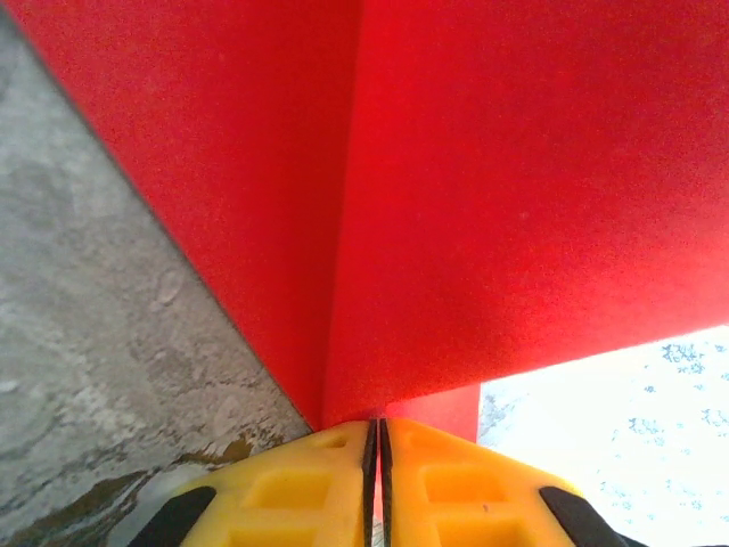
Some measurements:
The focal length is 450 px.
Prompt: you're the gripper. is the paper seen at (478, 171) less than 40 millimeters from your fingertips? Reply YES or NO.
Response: NO

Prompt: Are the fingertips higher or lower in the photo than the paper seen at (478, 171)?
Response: lower

